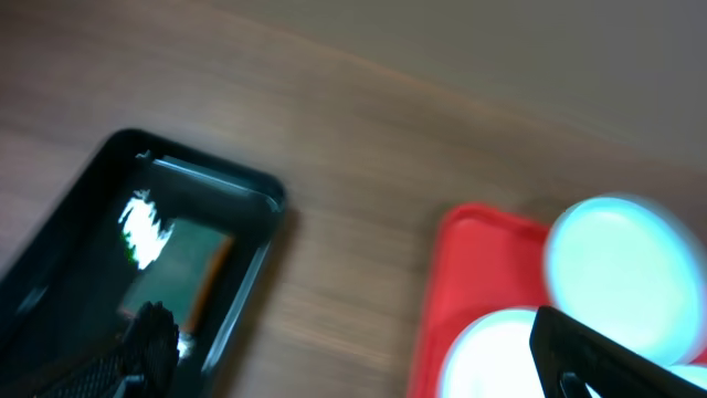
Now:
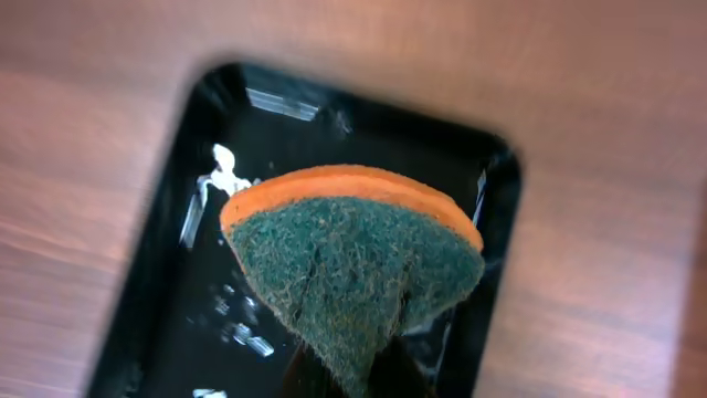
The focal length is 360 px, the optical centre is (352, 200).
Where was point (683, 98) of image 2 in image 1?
[414, 179]
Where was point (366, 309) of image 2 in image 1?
moved
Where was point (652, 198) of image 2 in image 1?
[392, 231]
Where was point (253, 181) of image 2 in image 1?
[140, 201]
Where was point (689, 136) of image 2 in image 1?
[417, 199]
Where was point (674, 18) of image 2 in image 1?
[411, 138]
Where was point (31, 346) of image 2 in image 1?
out of view
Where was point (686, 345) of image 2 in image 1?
[407, 321]
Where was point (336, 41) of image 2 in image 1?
[212, 131]
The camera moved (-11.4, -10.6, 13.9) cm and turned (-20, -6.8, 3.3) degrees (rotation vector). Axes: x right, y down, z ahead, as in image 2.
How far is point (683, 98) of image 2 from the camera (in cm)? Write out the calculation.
In image 1: (414, 179)
Lens distortion: small
Without the rotation = (414, 179) rotated by (20, 6.8, -3.3) degrees = (462, 36)
Parallax in x = 462 - 683 = -221 px
Pixels from centre = 462 - 352 = 110 px
Depth = (focal length × move right - pixels from centre × move ahead) / parallax = (360 × (-11.4) - 110 × 13.9) / (-221) = (-4104 - 1529) / (-221) = -5633 / (-221) = 25.5 cm
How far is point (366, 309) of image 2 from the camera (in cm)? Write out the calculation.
In image 1: it moved, so can't triangulate
Estimated depth ≈ 7.0 cm
